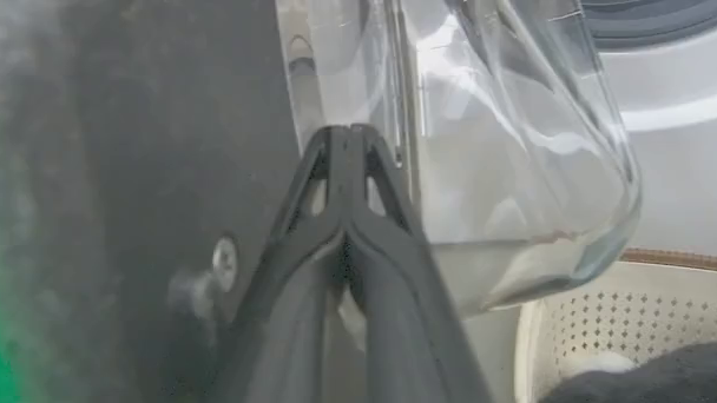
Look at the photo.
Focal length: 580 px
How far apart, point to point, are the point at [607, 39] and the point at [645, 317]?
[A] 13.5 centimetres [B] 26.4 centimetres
B

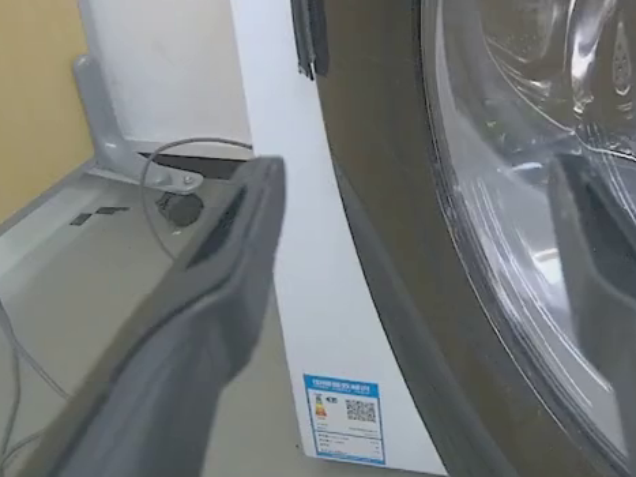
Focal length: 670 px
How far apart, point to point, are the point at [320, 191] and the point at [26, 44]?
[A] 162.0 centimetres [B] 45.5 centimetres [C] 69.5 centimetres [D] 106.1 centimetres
C

